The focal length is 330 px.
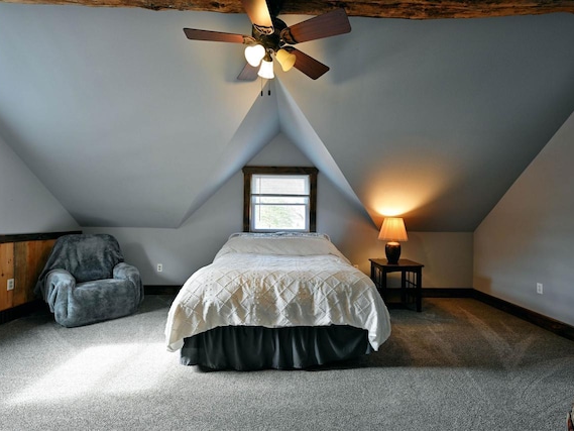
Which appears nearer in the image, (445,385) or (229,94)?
(445,385)

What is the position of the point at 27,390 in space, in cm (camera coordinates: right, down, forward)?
(-161, 108, 208)

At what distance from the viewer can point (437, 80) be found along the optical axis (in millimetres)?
2827

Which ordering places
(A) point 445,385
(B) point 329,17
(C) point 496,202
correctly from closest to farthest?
(B) point 329,17 < (A) point 445,385 < (C) point 496,202

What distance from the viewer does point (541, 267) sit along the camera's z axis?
339cm

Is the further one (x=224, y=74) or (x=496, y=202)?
(x=496, y=202)

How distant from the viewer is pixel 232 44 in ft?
8.87

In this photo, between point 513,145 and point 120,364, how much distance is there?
4.10 metres

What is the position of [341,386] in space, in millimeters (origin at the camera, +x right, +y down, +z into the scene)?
(361, 1123, 2151)

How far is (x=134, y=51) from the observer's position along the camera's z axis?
2710mm

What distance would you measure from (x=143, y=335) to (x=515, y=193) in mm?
4259

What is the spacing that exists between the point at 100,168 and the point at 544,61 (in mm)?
4358

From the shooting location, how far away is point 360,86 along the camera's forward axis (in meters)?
2.92

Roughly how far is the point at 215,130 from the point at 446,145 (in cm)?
237

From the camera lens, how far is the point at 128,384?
2.17 m

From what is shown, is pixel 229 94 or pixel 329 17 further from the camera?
pixel 229 94

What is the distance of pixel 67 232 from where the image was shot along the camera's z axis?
4.23m

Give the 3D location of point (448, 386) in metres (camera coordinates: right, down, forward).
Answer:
(1.06, 1.12, 2.12)

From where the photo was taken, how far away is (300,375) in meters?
2.30

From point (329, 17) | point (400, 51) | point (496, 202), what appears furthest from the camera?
point (496, 202)

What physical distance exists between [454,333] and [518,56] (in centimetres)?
249

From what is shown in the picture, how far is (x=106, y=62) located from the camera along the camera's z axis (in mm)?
2760

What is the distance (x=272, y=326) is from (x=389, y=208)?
243 centimetres
